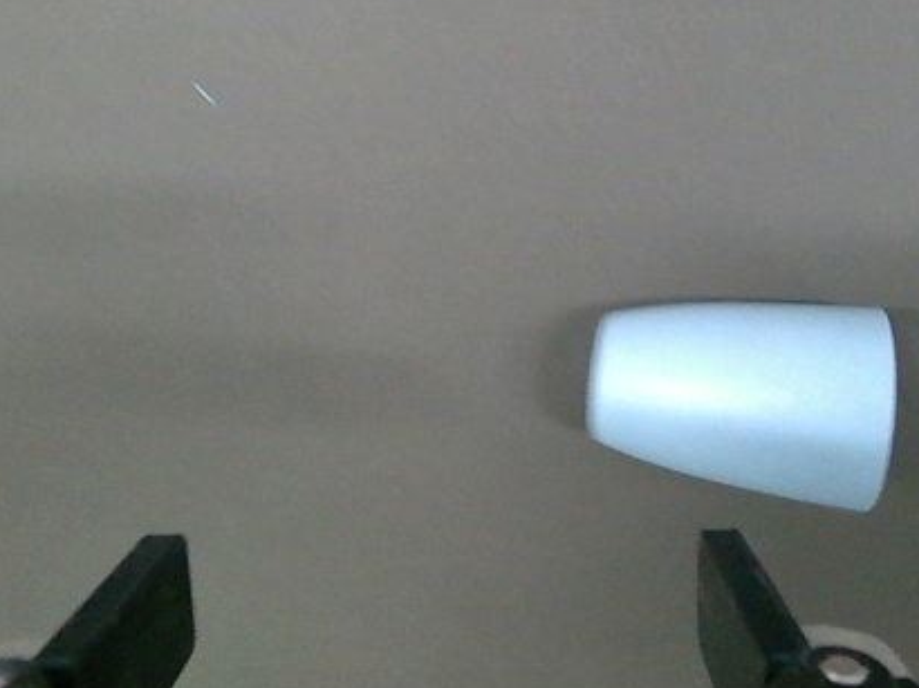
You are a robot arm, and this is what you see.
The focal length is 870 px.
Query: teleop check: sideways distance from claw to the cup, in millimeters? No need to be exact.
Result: 99 right
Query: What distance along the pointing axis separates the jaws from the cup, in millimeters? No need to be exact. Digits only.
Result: 158
